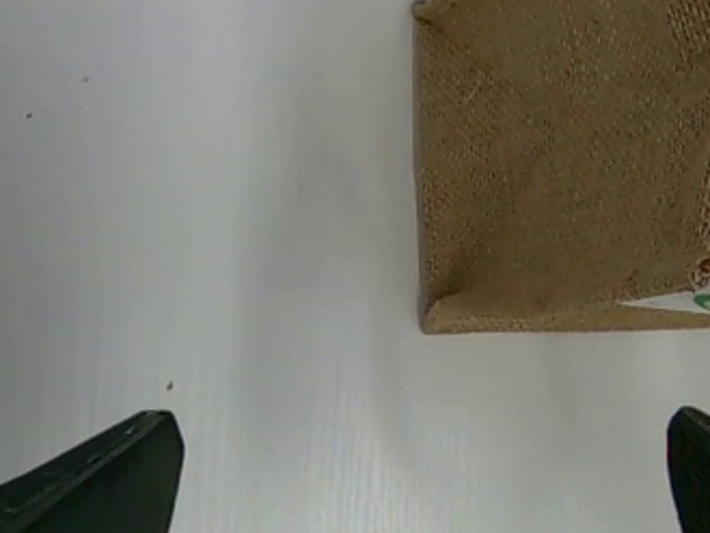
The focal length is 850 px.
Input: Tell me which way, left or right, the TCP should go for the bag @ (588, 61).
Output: right
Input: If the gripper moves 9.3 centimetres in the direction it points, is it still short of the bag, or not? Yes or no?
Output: Yes.
